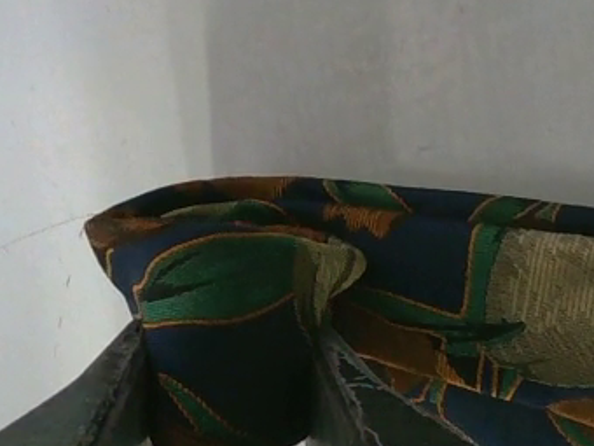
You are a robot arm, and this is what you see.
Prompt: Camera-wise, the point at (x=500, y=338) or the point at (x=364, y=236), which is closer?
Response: Between the point at (x=500, y=338) and the point at (x=364, y=236), the lens is nearest to the point at (x=500, y=338).

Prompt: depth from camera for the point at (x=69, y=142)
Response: In camera coordinates, the point at (x=69, y=142) has a depth of 23.4 centimeters.

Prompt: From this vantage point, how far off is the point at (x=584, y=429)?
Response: The camera depth at the point at (x=584, y=429) is 12.8 centimeters.

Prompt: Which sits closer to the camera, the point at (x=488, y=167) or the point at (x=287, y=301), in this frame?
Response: When the point at (x=488, y=167) and the point at (x=287, y=301) are compared by distance to the camera, the closer is the point at (x=287, y=301).

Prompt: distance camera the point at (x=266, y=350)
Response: The z-distance from the camera to the point at (x=266, y=350) is 12.0 centimeters.

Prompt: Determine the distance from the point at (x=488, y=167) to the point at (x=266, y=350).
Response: Going straight from the point at (x=488, y=167) to the point at (x=266, y=350) covers 6.0 centimeters.

